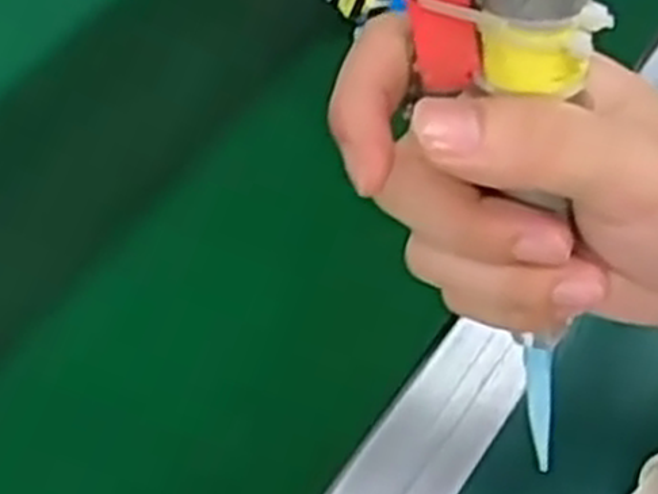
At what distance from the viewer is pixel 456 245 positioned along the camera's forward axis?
282mm

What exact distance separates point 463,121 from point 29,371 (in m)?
0.32

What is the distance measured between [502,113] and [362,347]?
0.931 feet

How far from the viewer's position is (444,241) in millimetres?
284

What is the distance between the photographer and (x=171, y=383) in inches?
20.39

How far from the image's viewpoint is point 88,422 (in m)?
0.51

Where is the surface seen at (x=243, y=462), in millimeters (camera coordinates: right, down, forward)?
(-38, 99, 524)

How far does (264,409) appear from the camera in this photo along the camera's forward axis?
1.718 feet

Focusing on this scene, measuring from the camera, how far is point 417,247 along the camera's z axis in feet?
0.95

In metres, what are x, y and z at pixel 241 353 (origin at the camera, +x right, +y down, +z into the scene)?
(-0.039, 0.049, 0.519)

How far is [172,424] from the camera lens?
51.9 cm

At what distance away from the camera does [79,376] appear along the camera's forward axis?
511 millimetres

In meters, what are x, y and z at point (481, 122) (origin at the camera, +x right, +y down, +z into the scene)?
(0.035, -0.029, 0.247)

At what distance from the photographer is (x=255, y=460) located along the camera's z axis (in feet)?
1.72

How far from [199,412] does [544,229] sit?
28.5cm
